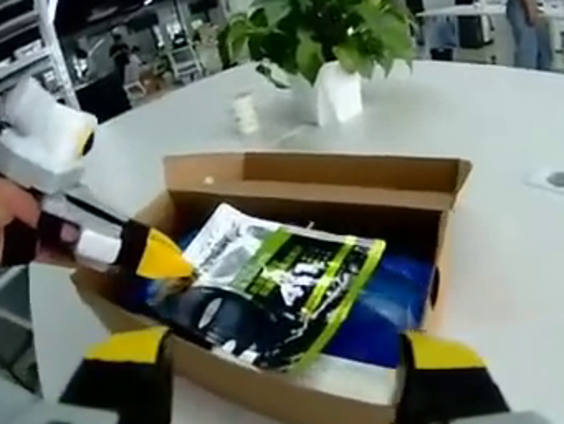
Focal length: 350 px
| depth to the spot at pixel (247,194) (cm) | 32.4 |
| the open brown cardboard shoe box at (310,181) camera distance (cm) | 45.1 |
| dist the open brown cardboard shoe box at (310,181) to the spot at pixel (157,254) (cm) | 24.9 |
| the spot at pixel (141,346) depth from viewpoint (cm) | 9.6 |
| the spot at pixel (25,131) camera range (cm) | 19.2 |
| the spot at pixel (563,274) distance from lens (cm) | 24.0 |
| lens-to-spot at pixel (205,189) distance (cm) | 36.9 |
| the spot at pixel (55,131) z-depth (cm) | 20.3 |
